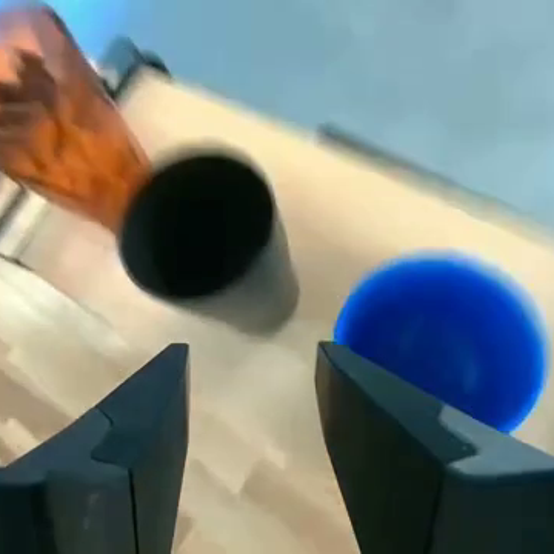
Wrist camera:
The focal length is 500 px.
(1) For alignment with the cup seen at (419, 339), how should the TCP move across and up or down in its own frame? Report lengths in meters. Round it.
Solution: right 0.11 m and down 0.08 m
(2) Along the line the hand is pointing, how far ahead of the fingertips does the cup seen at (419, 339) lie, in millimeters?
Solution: 174 mm
